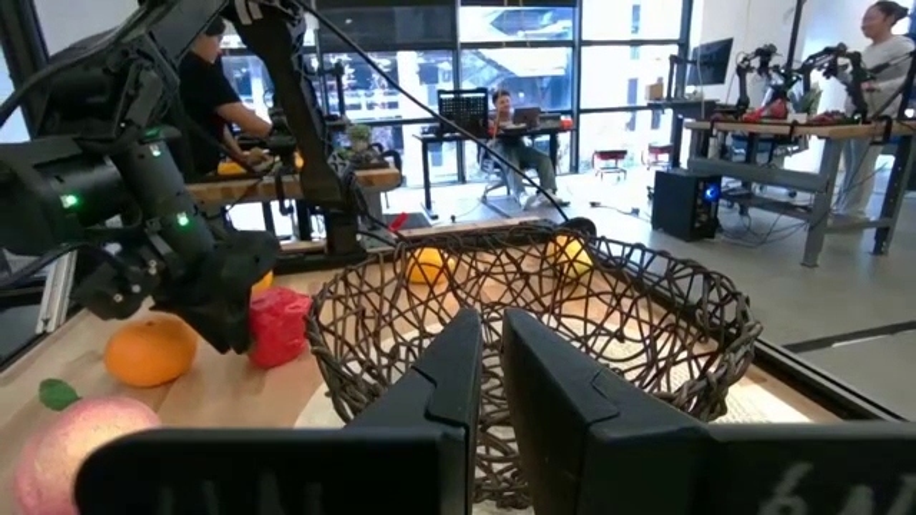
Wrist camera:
**Question:** Work out where to send the fingers, relative to themselves, to reach the pink fruit seen at x=96, y=421. Measure in inches. Reply in plain English.
**Answer:** Seen from the gripper's frame, the fingertips reach the pink fruit seen at x=96, y=421 by moving 9.1 inches to the left, 5.3 inches down and 5.2 inches forward.

**Question:** What is the projected distance from the fingertips to the basket seen at x=650, y=312 along the approach direction (inches)? Reply in plain English.
**Answer:** The axial distance from the jaws to the basket seen at x=650, y=312 is 13.6 inches.

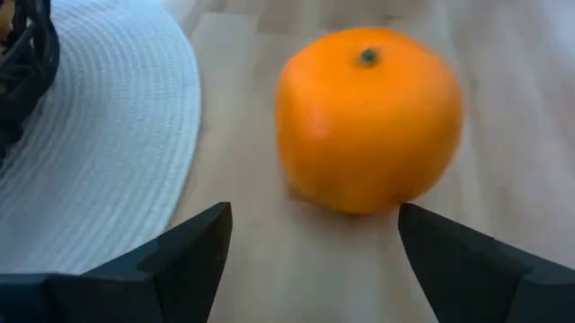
**Question:** Work out where to send the fingers, relative to themselves, to reach the orange fruit. Measure in inches. Reply in plain English.
**Answer:** Seen from the gripper's frame, the fingertips reach the orange fruit by moving 0.7 inches to the right, 1.6 inches up and 0.0 inches forward.

**Question:** What is the projected distance from the fingertips to the basket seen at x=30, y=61 along the approach direction (inches)? Reply in plain English.
**Answer:** The axial distance from the jaws to the basket is 1.8 inches.

